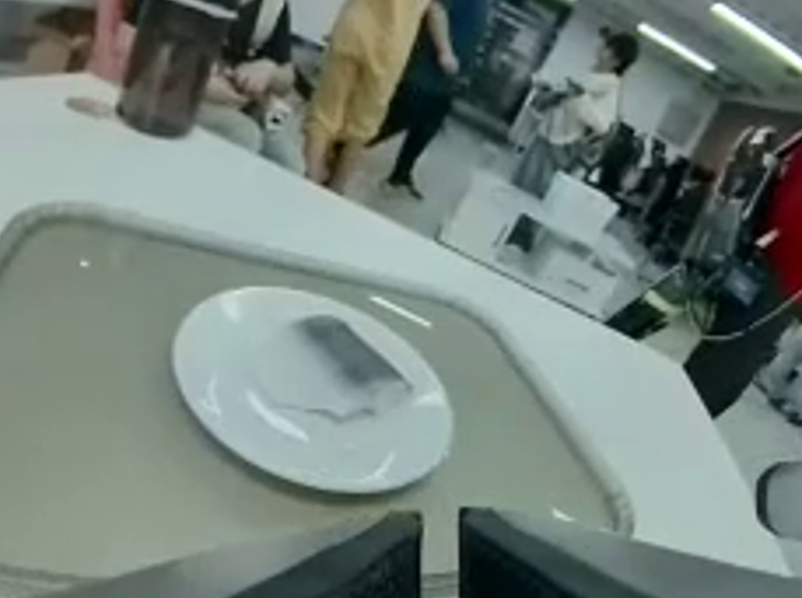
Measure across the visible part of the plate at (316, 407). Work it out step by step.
Physical size ≈ 15.3 cm
Edges: (173, 344), (448, 436)
Size in the image = √((448 − 173)² + (436 − 344)²) = 290 px
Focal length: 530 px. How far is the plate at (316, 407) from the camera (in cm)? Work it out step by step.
Distance = focal length × physical size ÷ size in the image = 530 × 15.3 ÷ 290 = 28.0 cm
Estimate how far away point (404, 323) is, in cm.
39.6
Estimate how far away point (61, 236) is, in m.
0.289
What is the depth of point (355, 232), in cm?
51.7
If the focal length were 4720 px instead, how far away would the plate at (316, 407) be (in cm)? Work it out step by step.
Distance = focal length × physical size ÷ size in the image = 4720 × 15.3 ÷ 290 = 249.0 cm
